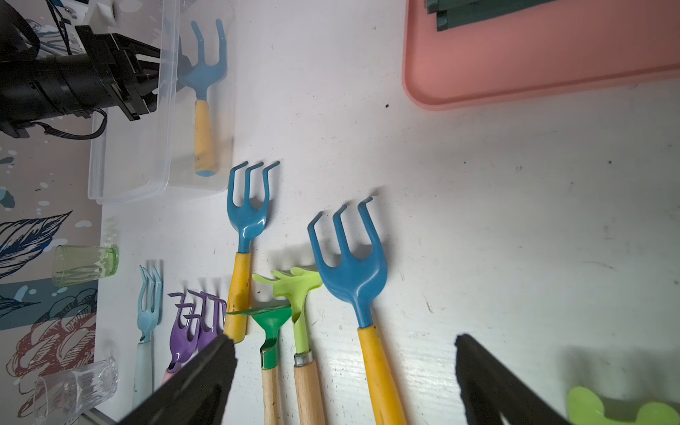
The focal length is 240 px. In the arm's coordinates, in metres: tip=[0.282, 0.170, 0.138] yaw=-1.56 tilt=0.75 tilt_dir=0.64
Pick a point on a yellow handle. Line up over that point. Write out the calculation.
Yellow handle: pixel (383, 406)
Going straight down, the gripper lands at: (413, 290)
Gap right in the image ≈ -0.021 m
Gap up in the image ≈ -0.083 m
Image right, in the arm's axes = (cos(yaw), sin(yaw)) = (cos(-1.56), sin(-1.56)) = (0.011, -1.000)
Image up, in the arm's axes = (-sin(yaw), cos(yaw)) = (1.000, 0.011)
Move = gap right × image right + gap up × image up = -0.021 × (0.011, -1.000) + (-0.083) × (1.000, 0.011) = (-0.083, 0.020) m
Target = tip + move = (0.282, 0.170) + (-0.083, 0.020) = (0.199, 0.190) m
Distance to move = √((-0.083)² + 0.020²) = 0.085 m
Lined up before moving (within 0.02 m)? 0.085 ≥ 0.02, so no
